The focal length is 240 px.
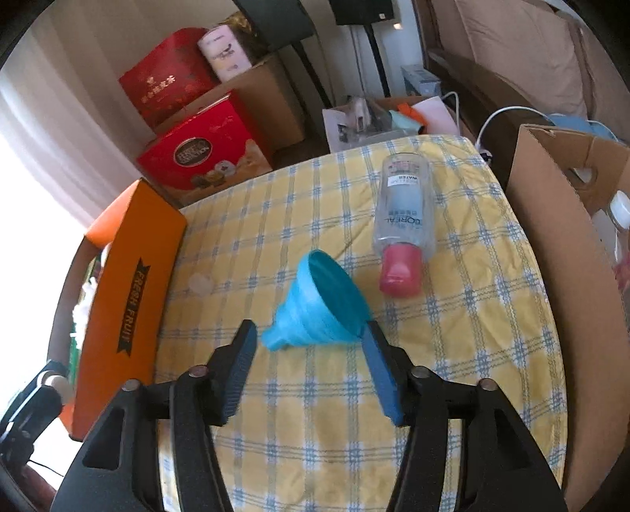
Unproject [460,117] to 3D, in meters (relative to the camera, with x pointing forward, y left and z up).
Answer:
(0.454, -0.394, 0.372)

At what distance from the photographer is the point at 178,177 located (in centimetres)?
58.6

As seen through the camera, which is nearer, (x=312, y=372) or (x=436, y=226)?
(x=312, y=372)

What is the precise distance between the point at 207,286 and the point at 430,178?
23.4 cm

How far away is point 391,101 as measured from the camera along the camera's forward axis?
0.543 m

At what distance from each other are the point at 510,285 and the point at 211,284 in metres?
0.265

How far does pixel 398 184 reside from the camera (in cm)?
17.2

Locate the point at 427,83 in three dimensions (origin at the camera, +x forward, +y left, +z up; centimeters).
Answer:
(52.7, -36.6, 54.5)

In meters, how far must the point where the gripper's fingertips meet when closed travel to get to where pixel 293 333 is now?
0.020

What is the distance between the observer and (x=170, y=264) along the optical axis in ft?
0.855

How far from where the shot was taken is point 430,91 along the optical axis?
1.775 ft

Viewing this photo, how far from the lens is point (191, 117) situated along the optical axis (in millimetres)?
455

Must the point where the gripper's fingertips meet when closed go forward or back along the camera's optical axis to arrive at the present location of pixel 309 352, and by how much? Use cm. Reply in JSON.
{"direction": "forward", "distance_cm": 3.5}

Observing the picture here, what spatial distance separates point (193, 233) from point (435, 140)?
0.318 metres

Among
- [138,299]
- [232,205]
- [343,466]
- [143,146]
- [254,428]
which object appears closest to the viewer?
[343,466]

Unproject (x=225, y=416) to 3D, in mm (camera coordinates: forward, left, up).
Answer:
(66, 28, -52)

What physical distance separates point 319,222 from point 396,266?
0.314ft

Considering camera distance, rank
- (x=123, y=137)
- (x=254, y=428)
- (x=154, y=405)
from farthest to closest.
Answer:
(x=123, y=137) > (x=254, y=428) > (x=154, y=405)

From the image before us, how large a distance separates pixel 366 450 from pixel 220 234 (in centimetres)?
25.5

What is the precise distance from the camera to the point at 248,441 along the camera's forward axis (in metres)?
0.140

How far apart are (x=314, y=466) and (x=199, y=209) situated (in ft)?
1.077

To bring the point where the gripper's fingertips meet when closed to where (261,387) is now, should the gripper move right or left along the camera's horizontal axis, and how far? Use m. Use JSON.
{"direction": "left", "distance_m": 0.036}

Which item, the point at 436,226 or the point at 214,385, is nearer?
the point at 214,385

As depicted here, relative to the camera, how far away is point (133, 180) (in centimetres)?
44.9

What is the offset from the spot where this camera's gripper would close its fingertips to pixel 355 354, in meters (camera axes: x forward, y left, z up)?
(0.023, -0.031, -0.026)

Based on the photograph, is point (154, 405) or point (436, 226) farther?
point (436, 226)

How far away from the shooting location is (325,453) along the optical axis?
0.398 ft
